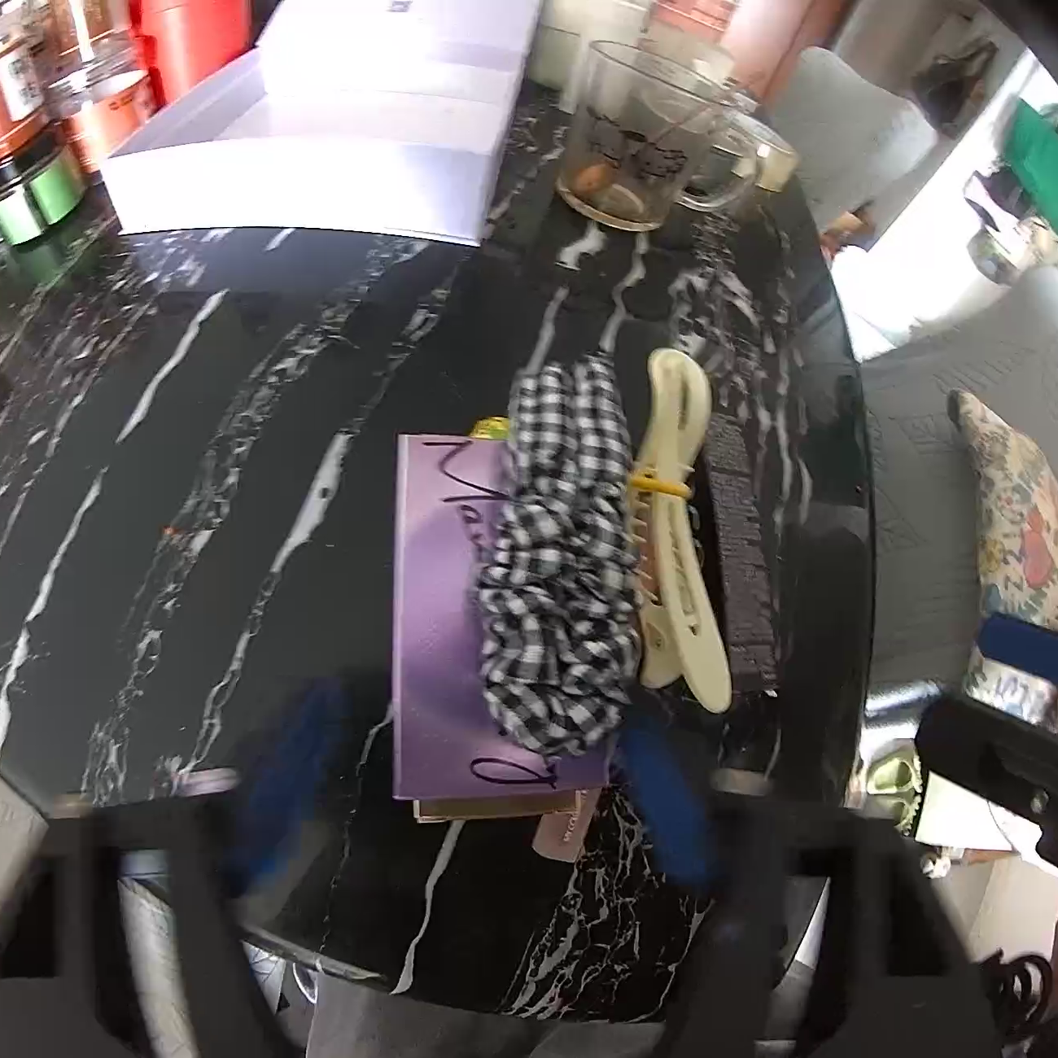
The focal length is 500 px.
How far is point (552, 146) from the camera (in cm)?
28.1
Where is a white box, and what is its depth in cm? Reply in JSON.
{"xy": [386, 137], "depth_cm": 16.8}
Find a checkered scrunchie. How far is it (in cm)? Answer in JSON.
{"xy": [558, 655], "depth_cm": 9.2}
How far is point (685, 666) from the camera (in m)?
0.14
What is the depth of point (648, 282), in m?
0.24
